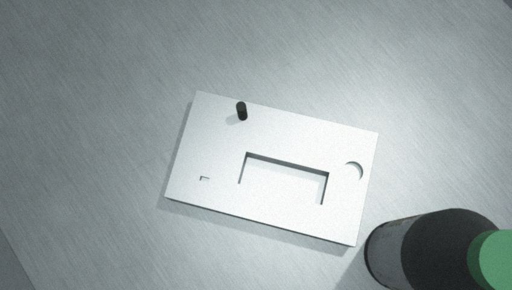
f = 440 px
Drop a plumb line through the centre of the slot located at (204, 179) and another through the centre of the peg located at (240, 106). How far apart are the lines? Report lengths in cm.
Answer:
approx. 6.4 cm
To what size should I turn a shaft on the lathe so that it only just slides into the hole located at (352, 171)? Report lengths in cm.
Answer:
approx. 1.8 cm
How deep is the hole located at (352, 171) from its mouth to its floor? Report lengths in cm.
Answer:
approx. 0.9 cm
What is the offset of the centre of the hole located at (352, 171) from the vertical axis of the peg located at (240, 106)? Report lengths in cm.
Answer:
approx. 10.5 cm
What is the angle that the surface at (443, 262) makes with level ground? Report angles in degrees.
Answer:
approx. 66 deg
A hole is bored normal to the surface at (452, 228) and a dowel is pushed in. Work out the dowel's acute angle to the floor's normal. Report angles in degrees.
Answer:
approx. 66 deg
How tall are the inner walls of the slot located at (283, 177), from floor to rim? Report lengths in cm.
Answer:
approx. 2.5 cm
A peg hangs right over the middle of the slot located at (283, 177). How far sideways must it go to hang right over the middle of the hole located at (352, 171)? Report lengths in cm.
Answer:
approx. 5.8 cm
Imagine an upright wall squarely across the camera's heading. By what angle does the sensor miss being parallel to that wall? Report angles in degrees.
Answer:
approx. 77 deg
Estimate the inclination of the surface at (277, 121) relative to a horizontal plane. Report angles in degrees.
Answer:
approx. 0 deg
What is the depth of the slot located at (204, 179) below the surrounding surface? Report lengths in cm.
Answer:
approx. 0.8 cm
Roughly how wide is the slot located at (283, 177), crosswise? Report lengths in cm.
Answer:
approx. 2.9 cm
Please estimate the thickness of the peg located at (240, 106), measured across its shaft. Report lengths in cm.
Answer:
approx. 0.9 cm
